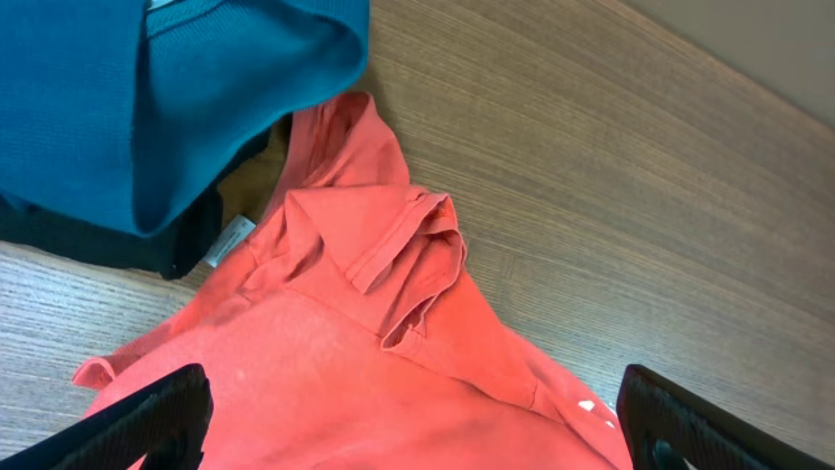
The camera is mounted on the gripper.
(1) What is the full left/right, up/down, forward/back move of the jaws toward the blue garment at <140, 90>? Roughly is fine.
Solution: The move is 4 inches left, 2 inches up and 4 inches forward.
(2) Does the end effector need a leftward or rightward shift to align with the red cloth at <372, 372>?
Solution: Looks like left.
(3) Ignoring left-right and up-down, how far ahead of the fingers along the gripper's axis is the red cloth at <372, 372>? Roughly is fine.
Solution: 5 inches more.
